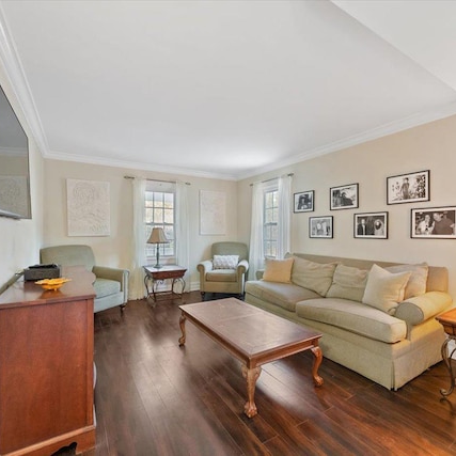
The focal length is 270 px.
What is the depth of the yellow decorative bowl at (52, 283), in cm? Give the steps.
Edges: (35, 283), (70, 280)
True span ≈ 22.2 cm
Span in the image = √((70 - 35)² + (283 - 280)²) = 35 px
Depth = focal length × true span / span in the image = 270 × 22.2 / 35 = 171.3 cm
